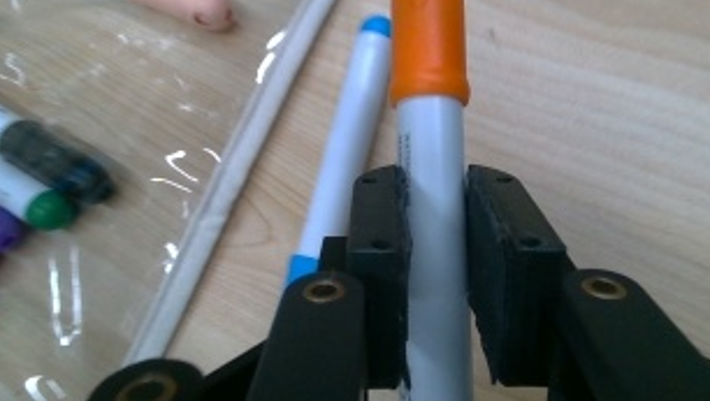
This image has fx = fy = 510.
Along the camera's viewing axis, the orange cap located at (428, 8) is 106mm out.
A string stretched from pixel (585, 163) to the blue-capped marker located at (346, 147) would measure 80mm.
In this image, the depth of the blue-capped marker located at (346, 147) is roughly 169mm.
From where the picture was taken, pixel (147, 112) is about 202mm away.
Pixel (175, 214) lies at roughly 191mm from the camera.
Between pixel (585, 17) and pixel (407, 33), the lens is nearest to pixel (407, 33).
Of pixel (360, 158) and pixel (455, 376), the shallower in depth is pixel (455, 376).
